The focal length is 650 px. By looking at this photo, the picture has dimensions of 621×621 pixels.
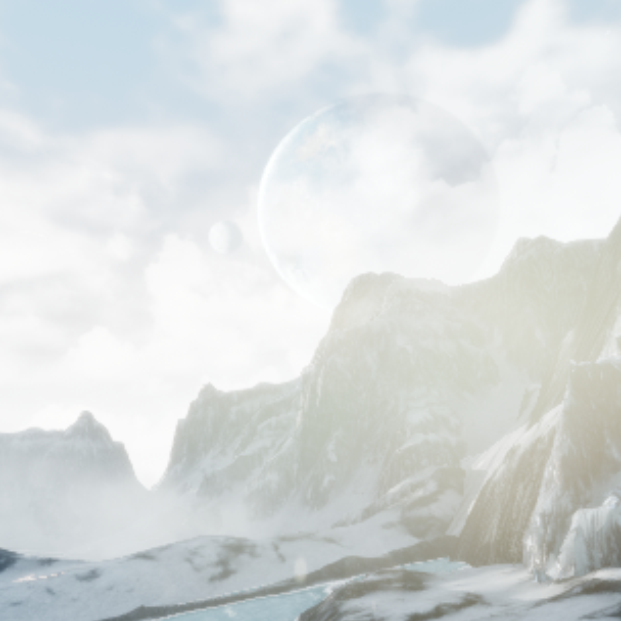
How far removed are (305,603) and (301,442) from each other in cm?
4356

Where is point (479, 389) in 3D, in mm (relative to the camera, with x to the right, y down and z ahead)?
(18279, 8477, 67790)

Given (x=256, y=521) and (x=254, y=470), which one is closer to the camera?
(x=256, y=521)

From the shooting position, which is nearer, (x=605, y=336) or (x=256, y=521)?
(x=605, y=336)

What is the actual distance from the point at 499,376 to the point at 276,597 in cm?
4428

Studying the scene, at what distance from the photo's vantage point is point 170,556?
128 feet

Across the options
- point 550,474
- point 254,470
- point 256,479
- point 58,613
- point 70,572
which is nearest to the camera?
point 550,474

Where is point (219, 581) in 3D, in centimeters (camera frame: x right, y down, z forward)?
(-469, 1490, 3671)

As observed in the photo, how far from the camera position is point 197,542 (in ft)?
134

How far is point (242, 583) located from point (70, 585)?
8820 mm

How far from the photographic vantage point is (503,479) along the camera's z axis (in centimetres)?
3059

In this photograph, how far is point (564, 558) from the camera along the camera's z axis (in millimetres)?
20096

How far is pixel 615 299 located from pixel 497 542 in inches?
841

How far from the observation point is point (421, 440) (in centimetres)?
5646

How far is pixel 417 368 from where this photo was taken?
69.8 m

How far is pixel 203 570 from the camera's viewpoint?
1484 inches

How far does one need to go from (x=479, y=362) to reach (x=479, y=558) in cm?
4421

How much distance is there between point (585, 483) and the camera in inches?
911

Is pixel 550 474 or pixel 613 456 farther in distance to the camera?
pixel 550 474

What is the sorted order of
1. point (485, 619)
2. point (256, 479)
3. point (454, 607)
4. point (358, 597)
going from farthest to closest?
point (256, 479) → point (358, 597) → point (454, 607) → point (485, 619)

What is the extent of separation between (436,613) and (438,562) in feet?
51.8

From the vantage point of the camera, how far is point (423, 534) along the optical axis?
41.8 meters

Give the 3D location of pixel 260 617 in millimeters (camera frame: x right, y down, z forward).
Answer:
(-1839, 12610, 27164)
